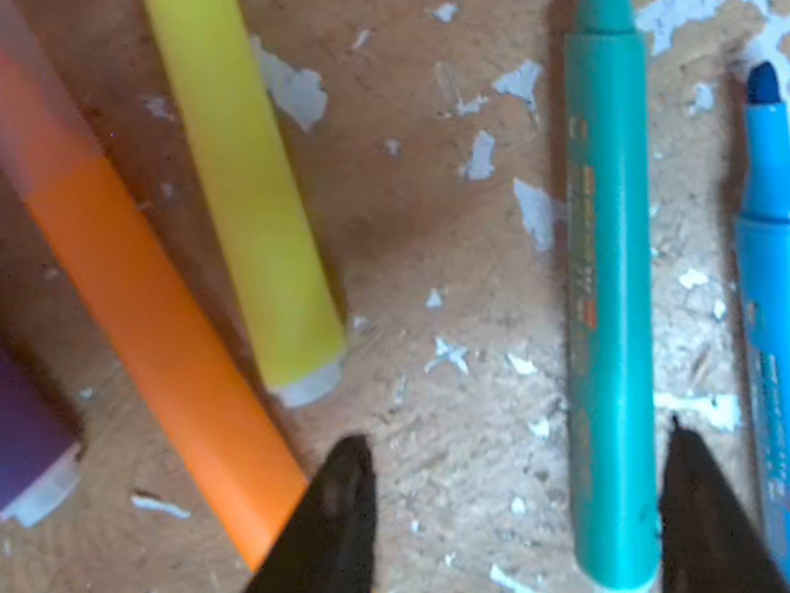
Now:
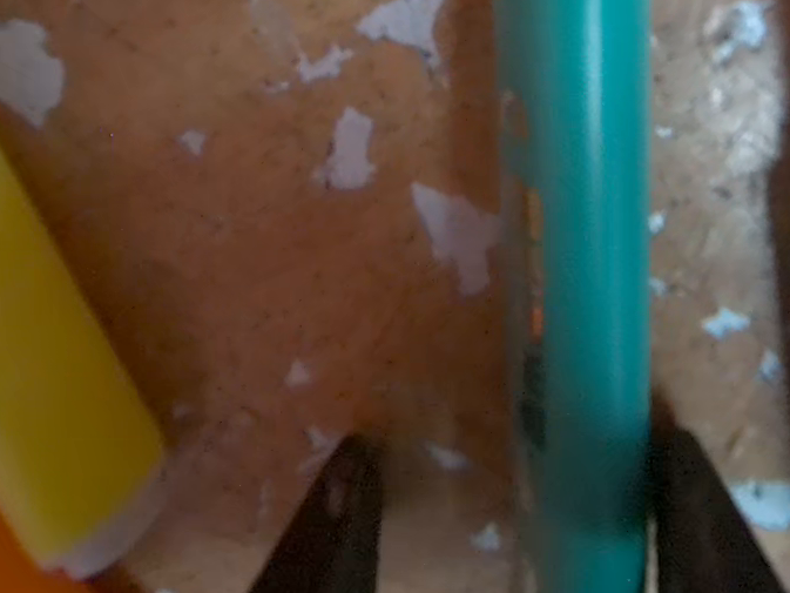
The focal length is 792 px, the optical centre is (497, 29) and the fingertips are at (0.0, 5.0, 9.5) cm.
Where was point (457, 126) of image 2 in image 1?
[542, 145]
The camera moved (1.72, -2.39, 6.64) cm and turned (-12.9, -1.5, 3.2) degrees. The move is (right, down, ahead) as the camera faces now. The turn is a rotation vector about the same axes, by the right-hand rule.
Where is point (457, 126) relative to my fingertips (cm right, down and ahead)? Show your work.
Match in image 1: (542, 145)
Lens distortion: small
With the camera's turn undone = (542, 145) rotated by (12.9, 1.5, -3.2) degrees = (564, -37)
Disparity in y = -37 - 126 = -163 px
Pixels from centre = -37 - 29 = -66 px
Depth = (focal length × move down - pixels from centre × move ahead) / disparity = (792 × (-2.39) - (-66) × 6.64) / (-163) = (-1892.88 - (-438.24)) / (-163) = -1454.64 / (-163) = 8.9 cm
Right of the camera = (x - centre x) × depth / focal length = (457 - 497) × 8.9 / 792 = -0.4 cm
Down from the camera = (y - centre y) × depth / focal length = (126 - 29) × 8.9 / 792 = 1.1 cm
Offset = (right, down, depth) - fingertips = (-0.4, 1.1, 8.9) - (0.0, 5.0, 9.5) = (-0.4, -3.9, -0.6) cm
Is that point where the fingertips would close? no
